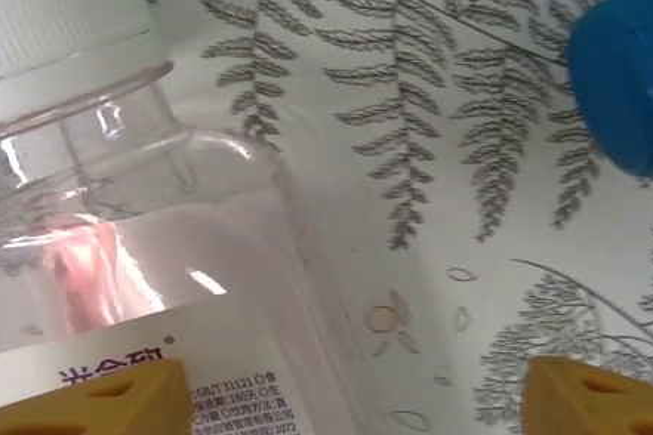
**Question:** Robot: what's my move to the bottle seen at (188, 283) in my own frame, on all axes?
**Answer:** Left by 2.6 centimeters / up by 1.7 centimeters / forward by 0.4 centimeters

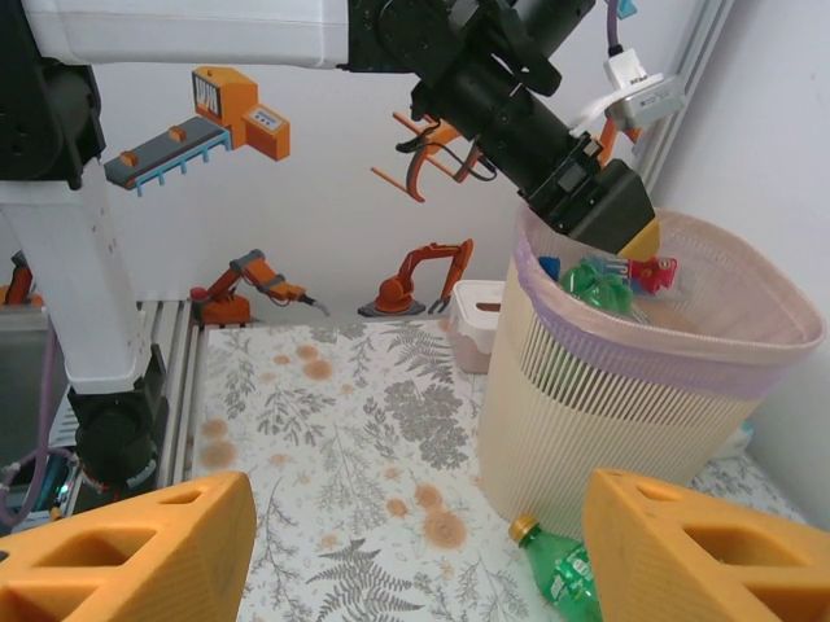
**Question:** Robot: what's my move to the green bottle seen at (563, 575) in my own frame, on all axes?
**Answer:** Right by 13.4 centimeters / down by 35.1 centimeters / forward by 24.0 centimeters

